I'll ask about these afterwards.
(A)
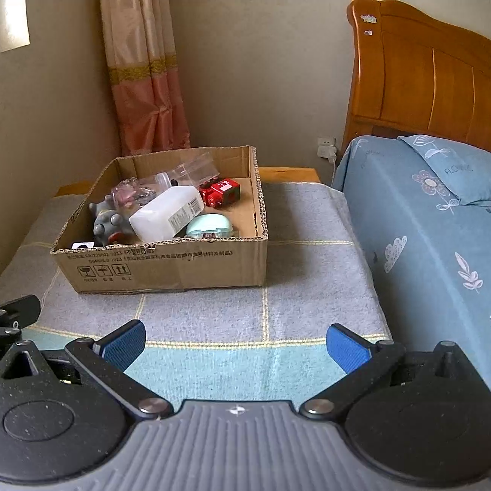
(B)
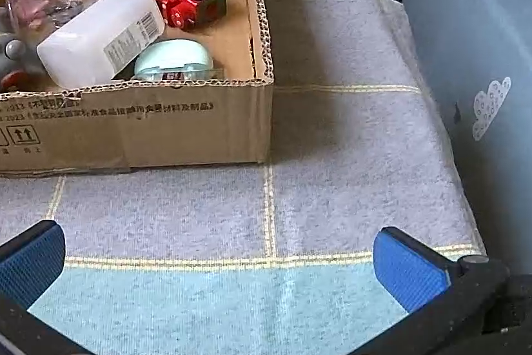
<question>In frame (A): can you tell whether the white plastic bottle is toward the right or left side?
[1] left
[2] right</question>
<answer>[1] left</answer>
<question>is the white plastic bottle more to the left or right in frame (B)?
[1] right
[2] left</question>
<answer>[2] left</answer>
